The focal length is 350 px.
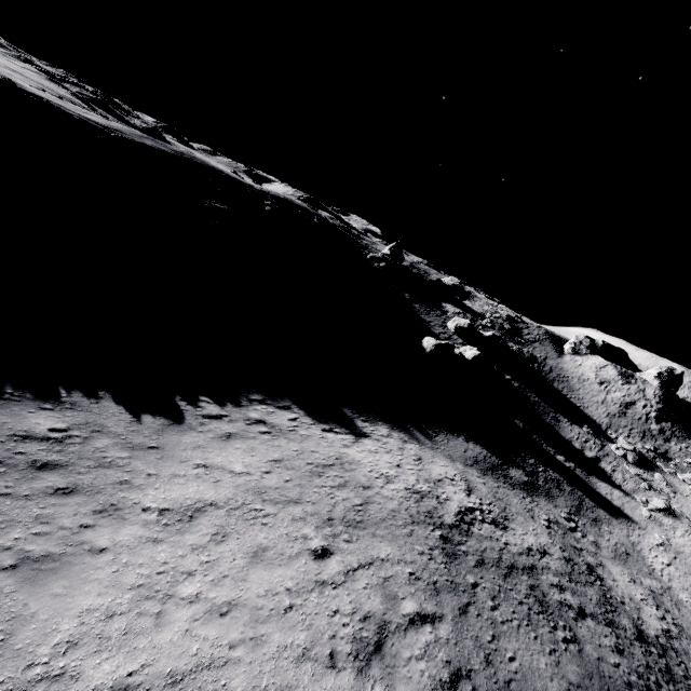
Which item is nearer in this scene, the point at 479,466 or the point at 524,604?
the point at 524,604

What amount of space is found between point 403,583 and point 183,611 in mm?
6676

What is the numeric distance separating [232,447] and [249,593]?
18.2ft

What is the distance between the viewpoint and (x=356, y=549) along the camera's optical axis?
11562 mm

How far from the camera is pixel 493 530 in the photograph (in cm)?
1684

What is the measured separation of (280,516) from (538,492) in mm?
21111

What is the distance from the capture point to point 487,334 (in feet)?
130

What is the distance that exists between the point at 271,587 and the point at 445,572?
672 cm

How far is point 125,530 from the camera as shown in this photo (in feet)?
29.1

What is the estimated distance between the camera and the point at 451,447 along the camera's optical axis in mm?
23703

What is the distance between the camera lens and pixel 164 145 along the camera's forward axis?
125 feet

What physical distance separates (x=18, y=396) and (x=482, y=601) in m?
16.7

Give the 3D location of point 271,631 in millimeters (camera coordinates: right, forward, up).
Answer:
(-1751, 8180, -6761)

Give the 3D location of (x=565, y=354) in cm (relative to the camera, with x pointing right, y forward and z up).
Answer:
(2806, 4412, -117)

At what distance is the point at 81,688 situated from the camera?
6133 millimetres

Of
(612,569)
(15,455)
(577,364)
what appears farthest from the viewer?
(577,364)

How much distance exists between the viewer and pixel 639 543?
24.5 m

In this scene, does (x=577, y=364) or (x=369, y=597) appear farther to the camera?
(x=577, y=364)

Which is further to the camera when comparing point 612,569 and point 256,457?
point 612,569

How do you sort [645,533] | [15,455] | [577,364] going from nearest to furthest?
[15,455] → [645,533] → [577,364]

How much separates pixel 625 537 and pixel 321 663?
1066 inches

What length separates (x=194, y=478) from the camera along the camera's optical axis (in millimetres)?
11258

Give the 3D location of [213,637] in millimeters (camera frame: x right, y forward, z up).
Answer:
(-2901, 7578, -6406)
